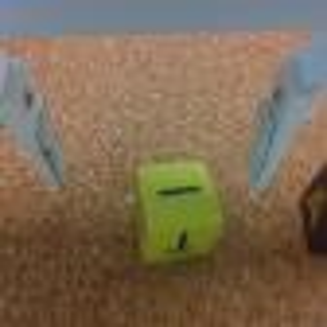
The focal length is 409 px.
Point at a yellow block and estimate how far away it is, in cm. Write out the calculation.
Position in the image: (180, 211)
Edges: (171, 166), (186, 254)
Apparent size = √((186 − 171)² + (254 − 166)²) = 89 px
True size ≈ 4.2 cm
Depth = focal length × true size / apparent size = 409 × 4.2 / 89 = 19.3 cm
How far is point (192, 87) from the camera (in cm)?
28.1
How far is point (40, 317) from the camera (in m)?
0.180
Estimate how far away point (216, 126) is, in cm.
26.2
